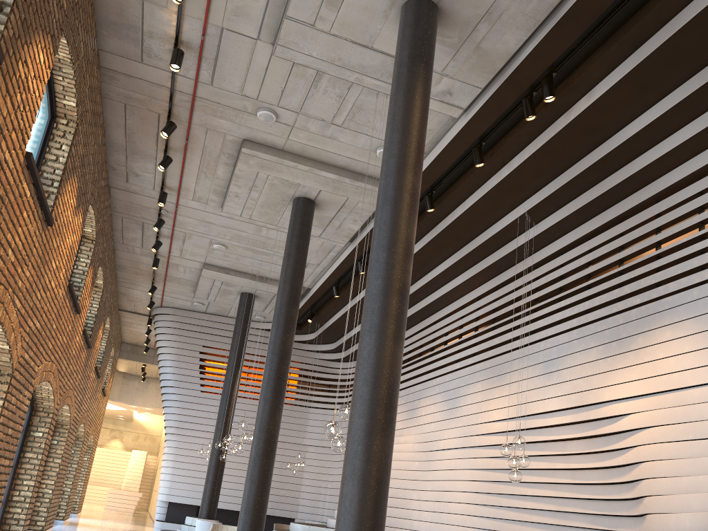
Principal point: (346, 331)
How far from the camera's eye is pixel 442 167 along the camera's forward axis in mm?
8452

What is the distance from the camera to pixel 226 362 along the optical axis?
57.1 feet

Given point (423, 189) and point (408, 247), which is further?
point (423, 189)

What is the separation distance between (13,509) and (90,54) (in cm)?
694

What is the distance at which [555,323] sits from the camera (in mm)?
8603

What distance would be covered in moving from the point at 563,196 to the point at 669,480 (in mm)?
3871

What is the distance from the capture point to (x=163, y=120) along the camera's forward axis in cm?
857

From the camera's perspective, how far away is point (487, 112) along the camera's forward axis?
7.21m

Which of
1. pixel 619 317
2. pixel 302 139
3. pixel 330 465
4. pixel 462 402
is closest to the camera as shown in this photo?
pixel 619 317

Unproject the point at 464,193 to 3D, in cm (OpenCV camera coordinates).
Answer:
(175, -205, 902)

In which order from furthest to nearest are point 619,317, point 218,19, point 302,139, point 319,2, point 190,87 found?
point 302,139
point 190,87
point 619,317
point 218,19
point 319,2

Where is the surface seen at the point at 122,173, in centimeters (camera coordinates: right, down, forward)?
(-376, -263, 1019)

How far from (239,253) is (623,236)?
25.5 feet

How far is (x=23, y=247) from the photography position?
5.93 meters

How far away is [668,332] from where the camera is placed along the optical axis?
21.5 ft

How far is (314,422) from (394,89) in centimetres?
1253

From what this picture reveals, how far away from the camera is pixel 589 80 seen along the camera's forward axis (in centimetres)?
651

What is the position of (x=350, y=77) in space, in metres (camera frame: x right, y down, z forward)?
(0.05, -2.93, 7.02)

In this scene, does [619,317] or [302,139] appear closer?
[619,317]

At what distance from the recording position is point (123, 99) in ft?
26.9

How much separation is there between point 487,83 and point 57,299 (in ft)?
20.2

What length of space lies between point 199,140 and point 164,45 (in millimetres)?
1907

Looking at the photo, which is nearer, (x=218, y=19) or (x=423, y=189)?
(x=218, y=19)
